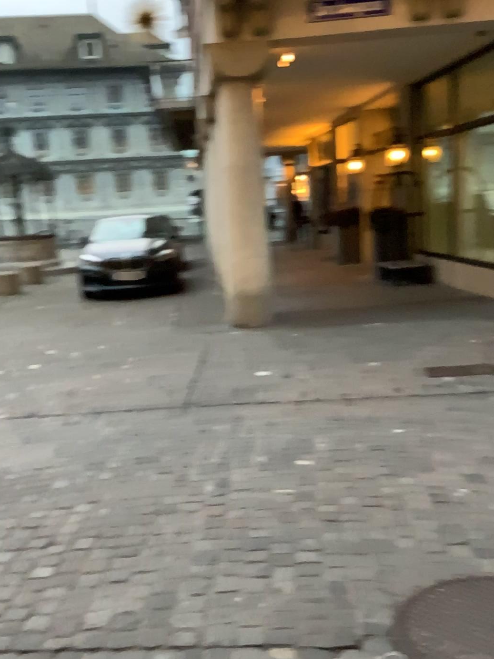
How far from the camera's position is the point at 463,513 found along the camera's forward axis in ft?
10.6

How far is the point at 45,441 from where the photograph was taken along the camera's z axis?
15.1ft

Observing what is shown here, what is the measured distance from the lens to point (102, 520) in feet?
11.2

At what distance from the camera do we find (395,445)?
162 inches

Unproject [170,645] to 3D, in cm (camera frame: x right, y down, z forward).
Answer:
(-25, 102, 242)

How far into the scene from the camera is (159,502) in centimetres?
357

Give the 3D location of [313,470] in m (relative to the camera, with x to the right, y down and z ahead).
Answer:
(0.34, 0.72, 3.84)

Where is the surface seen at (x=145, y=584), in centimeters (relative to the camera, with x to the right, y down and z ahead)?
(-38, 96, 282)

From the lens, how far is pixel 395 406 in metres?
4.87

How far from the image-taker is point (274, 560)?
2.95 meters

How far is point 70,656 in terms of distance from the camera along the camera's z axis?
239 cm

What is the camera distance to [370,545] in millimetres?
3011
